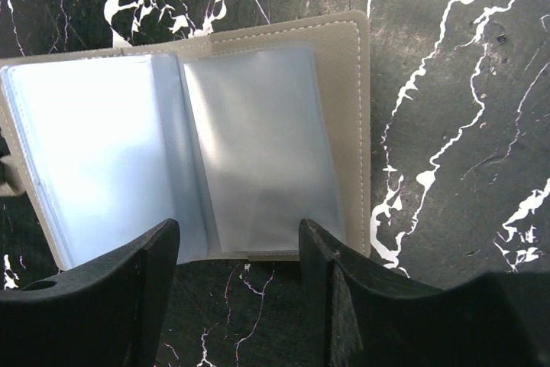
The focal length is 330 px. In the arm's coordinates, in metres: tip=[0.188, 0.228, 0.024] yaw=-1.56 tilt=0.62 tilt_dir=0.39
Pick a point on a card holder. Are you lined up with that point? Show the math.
Card holder: at (180, 130)
Spot straight below the gripper: (240, 221)
Gap right in the image ≈ -0.025 m
Gap up in the image ≈ 0.042 m
Image right, in the arm's axes = (cos(yaw), sin(yaw)) = (cos(-1.56), sin(-1.56)) = (0.011, -1.000)
Image up, in the arm's axes = (-sin(yaw), cos(yaw)) = (1.000, 0.011)
Move = gap right × image right + gap up × image up = -0.025 × (0.011, -1.000) + 0.042 × (1.000, 0.011) = (0.042, 0.025) m
Goal = tip + move = (0.188, 0.228) + (0.042, 0.025) = (0.230, 0.253) m
Distance to move = √(0.042² + 0.025²) = 0.049 m
Lined up (within 0.02 m)? 0.049 ≥ 0.02, so no
